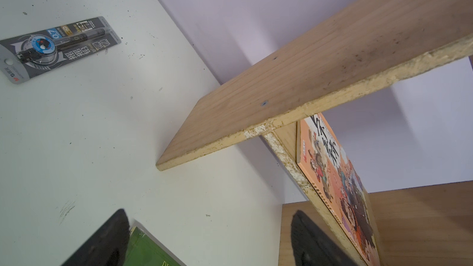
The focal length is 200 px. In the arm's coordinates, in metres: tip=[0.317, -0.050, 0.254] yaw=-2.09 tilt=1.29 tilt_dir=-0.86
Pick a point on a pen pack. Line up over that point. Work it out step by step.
Pen pack: pixel (50, 48)
Where the gripper would land: (46, 249)
Gap right in the picture ~ -0.094 m
Gap up in the picture ~ 0.212 m
Picture right, in the arm's axes = (cos(yaw), sin(yaw)) = (cos(-2.09), sin(-2.09)) = (-0.496, -0.868)
Picture up, in the arm's axes = (-sin(yaw), cos(yaw)) = (0.868, -0.496)
Move = gap right * picture right + gap up * picture up = -0.094 * (-0.496, -0.868) + 0.212 * (0.868, -0.496) = (0.231, -0.024) m
Target = tip + move = (0.317, -0.050) + (0.231, -0.024) = (0.548, -0.074) m
Length of the move = sqrt(0.231**2 + (-0.024)**2) = 0.232 m
Lined up before the move (within 0.02 m)? 0.232 >= 0.02, so no
